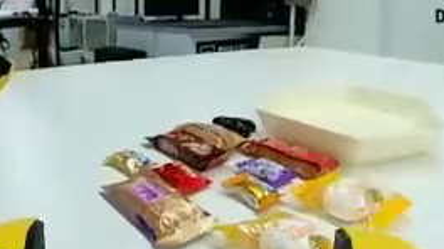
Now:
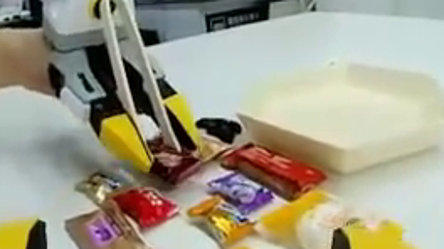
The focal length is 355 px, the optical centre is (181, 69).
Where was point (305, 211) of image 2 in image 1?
[329, 184]
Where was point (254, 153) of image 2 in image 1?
[274, 144]
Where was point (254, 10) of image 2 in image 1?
[244, 42]
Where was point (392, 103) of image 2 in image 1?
[388, 119]
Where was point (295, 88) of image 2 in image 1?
[301, 100]
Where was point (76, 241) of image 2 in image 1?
[115, 204]
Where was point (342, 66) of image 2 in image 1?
[343, 86]
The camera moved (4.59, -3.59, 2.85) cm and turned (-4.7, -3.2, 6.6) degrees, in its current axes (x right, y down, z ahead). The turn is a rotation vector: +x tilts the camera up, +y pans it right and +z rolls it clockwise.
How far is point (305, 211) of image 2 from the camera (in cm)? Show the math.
Match in image 1: (329, 184)
Lens distortion: too large to triangulate
Depth ~ 18.8 cm
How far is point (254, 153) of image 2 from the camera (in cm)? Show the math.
Match in image 1: (274, 144)
Lens distortion: small
Without the rotation = (274, 144) rotated by (4.7, 3.2, -6.6) degrees = (301, 103)
Disparity in y = 103 - 153 = -50 px
Pixels from centre = 103 - 69 = 34 px
Depth = (focal length * move down - pixels from centre * move ahead) / disparity = (355 * (-3.59) - 34 * 2.85) / (-50) = (-1274.45 - 96.9) / (-50) = -1371.35 / (-50) = 27.4 cm
